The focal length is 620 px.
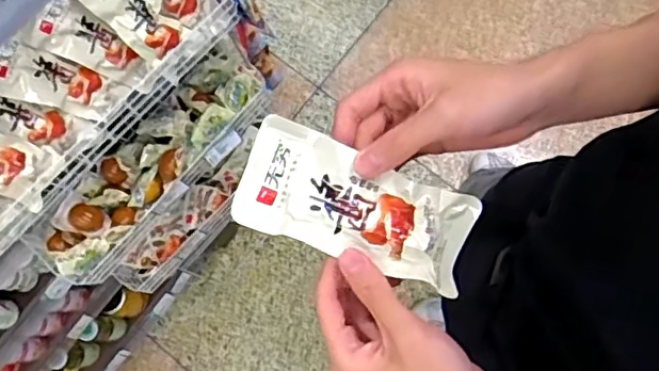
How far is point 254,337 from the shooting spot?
1.610 meters

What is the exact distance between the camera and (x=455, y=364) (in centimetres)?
37.4

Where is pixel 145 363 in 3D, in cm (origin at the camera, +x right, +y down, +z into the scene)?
(-48.6, 46.9, 164.3)

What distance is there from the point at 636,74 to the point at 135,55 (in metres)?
0.500

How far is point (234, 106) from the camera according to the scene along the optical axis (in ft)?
2.913

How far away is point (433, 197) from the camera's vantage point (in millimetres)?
410

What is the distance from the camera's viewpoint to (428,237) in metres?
0.398

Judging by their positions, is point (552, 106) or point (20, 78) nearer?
point (552, 106)

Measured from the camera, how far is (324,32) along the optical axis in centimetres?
177.1

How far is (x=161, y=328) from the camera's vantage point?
1.633 meters

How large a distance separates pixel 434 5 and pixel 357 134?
143.0 centimetres

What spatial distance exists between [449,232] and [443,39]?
1408mm

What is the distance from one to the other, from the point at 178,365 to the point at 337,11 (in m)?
1.067

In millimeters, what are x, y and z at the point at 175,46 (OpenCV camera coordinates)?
(-166, -150, 668)

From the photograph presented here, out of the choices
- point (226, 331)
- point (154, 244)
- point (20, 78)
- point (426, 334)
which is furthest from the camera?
point (226, 331)

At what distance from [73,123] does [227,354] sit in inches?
41.88

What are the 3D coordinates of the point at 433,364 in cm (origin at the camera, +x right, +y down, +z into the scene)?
(6.2, 10.7, 37.2)

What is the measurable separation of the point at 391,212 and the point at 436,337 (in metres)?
0.083

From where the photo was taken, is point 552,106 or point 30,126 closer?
point 552,106

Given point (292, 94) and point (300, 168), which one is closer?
point (300, 168)

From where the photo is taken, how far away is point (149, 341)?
162.6 cm

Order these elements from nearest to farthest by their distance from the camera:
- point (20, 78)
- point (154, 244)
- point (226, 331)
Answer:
point (20, 78) → point (154, 244) → point (226, 331)

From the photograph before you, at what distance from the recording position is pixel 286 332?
1.629m
